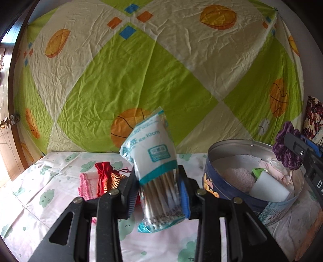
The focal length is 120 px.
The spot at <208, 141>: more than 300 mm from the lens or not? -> Yes
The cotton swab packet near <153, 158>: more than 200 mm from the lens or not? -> No
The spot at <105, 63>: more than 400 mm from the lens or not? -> No
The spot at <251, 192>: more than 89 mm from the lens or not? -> Yes
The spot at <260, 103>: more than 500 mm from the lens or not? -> No
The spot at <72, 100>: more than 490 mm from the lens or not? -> No
